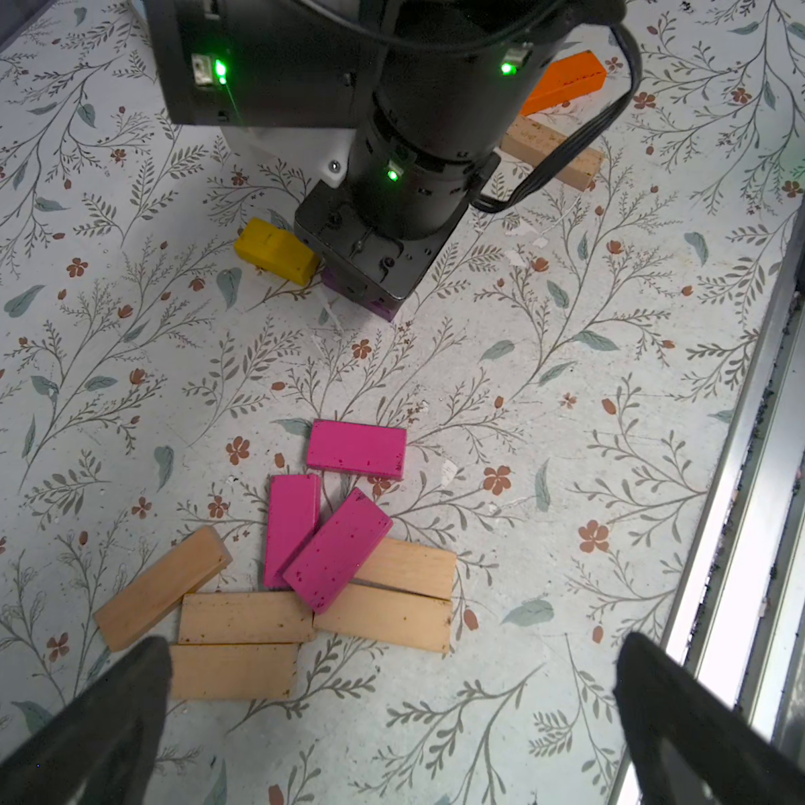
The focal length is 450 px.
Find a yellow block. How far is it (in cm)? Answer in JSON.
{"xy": [266, 247], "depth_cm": 33.0}
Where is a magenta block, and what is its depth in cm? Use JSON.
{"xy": [333, 555], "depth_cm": 24.3}
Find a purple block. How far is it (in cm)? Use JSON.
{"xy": [293, 490], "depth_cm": 27.1}
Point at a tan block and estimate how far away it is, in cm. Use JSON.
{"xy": [199, 557], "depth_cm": 26.2}
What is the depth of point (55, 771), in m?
0.064
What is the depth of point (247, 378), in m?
0.312
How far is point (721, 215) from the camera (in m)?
0.334
